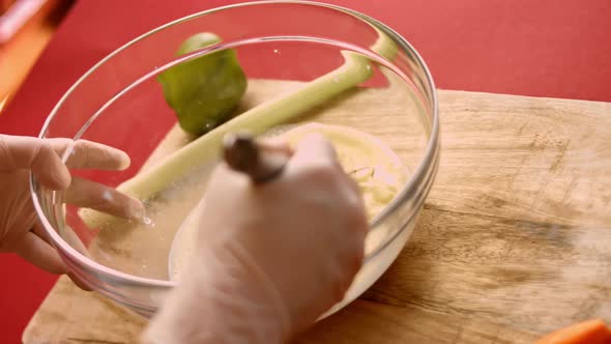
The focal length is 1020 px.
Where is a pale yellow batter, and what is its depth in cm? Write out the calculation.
Pixel: (351, 159)
Edges: (171, 250), (395, 154)
Apparent size = √((395 - 171)² + (250 - 154)²) = 244 px
Physical size ≈ 19.0 cm
Distance from the camera = focal length · physical size / apparent size = 1020 · 19.0 / 244 = 79.4 cm
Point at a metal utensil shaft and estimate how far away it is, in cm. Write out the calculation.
Pixel: (253, 158)
Edges: (223, 142), (281, 172)
Apparent size = √((281 - 223)² + (172 - 142)²) = 65 px
Physical size ≈ 3.4 cm
Distance from the camera = focal length · physical size / apparent size = 1020 · 3.4 / 65 = 53.4 cm
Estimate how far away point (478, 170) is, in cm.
78.0
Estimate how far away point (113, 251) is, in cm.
82.7
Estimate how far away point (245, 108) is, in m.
0.910
